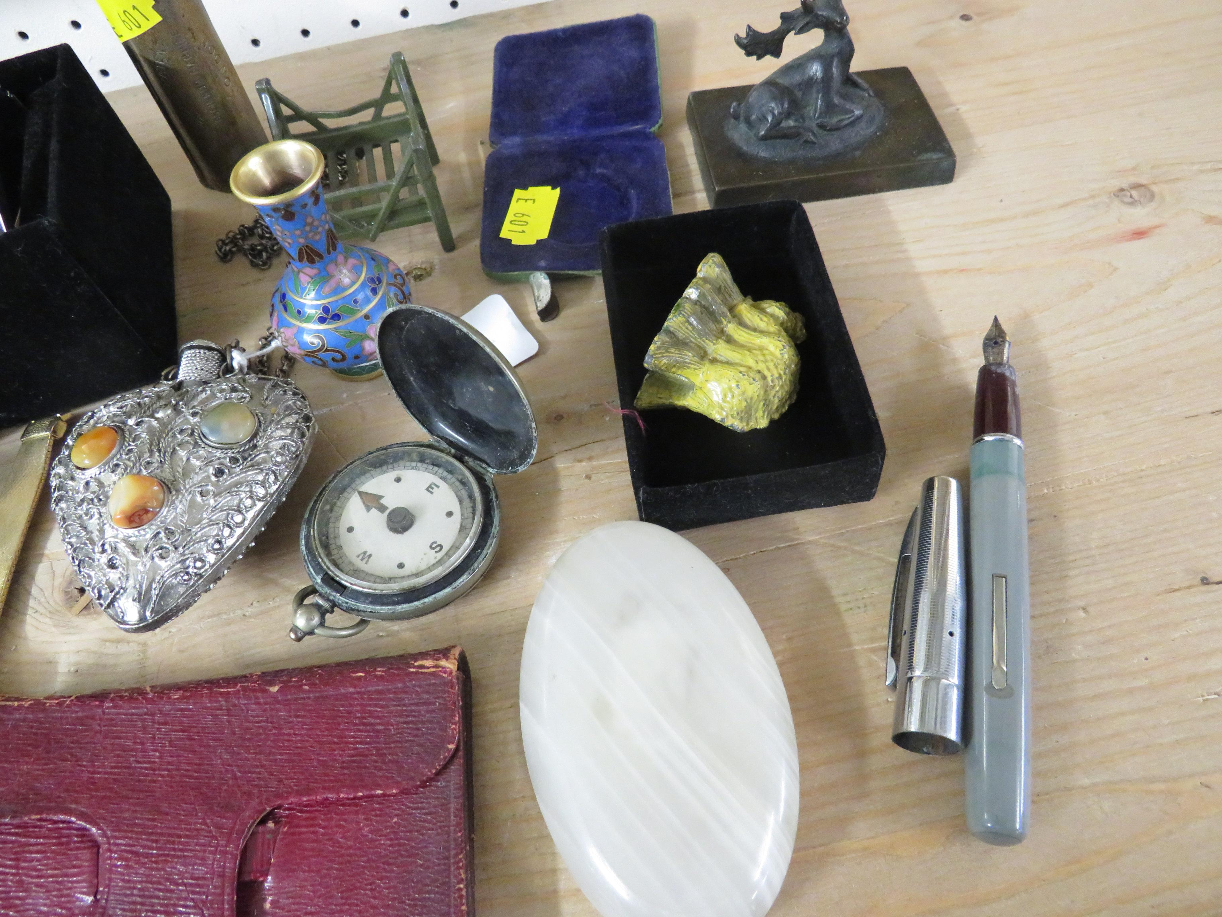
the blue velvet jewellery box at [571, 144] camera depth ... 0.297 m
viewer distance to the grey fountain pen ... 0.196 m
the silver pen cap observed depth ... 0.195 m
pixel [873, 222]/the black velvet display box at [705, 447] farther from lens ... pixel [873, 222]
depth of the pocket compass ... 0.223 m
